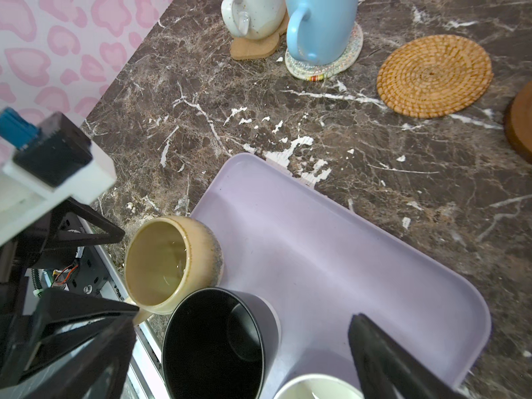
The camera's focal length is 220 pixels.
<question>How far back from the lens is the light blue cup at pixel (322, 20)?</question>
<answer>24.9 centimeters, roughly.</answer>
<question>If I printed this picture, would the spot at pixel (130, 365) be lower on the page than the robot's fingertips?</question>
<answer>Yes.</answer>
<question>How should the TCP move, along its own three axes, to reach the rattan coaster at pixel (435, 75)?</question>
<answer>It needs 23.0 centimeters right, 9.1 centimeters up and 22.8 centimeters forward.</answer>
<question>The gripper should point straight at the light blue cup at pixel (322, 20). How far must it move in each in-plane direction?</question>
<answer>9.6 centimeters right and 14.2 centimeters up to line up with the light blue cup at pixel (322, 20).</answer>
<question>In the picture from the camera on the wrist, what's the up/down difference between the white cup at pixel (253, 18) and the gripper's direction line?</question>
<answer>Jog 16.3 centimeters up.</answer>
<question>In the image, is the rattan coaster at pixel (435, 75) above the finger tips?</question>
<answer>Yes.</answer>
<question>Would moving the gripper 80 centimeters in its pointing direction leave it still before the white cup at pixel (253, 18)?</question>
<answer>No.</answer>
